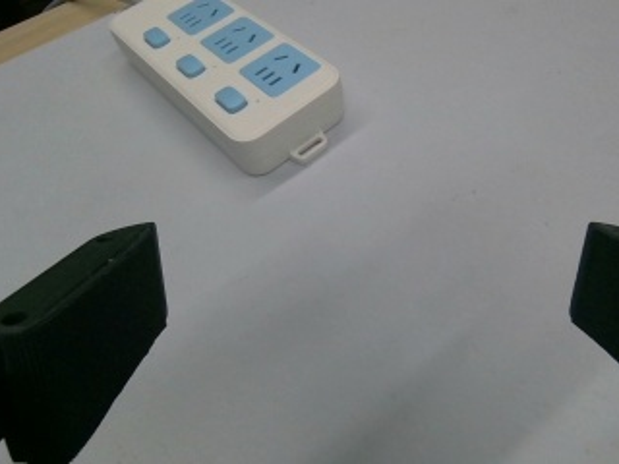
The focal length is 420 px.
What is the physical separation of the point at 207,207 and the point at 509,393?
0.165 m

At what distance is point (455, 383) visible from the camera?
160mm

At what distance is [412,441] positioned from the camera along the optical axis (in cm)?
15.2

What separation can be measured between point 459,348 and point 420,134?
0.387ft

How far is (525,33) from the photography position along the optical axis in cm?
25.6

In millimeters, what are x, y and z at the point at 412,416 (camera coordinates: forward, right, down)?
(157, 39, 70)

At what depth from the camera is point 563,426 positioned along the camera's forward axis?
0.478 ft

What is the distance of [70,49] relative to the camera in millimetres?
327

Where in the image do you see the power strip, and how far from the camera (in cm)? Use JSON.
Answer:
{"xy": [231, 78], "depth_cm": 23.2}

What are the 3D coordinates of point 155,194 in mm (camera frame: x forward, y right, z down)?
(236, -84, -21)

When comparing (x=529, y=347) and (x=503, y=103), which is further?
(x=503, y=103)

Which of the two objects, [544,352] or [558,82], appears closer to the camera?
[544,352]

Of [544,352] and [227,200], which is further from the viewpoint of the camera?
[227,200]

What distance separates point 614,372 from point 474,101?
0.153m

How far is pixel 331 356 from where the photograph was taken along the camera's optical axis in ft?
0.570

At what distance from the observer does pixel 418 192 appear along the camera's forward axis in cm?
20.8

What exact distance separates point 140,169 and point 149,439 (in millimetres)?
146

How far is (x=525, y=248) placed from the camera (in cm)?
18.3
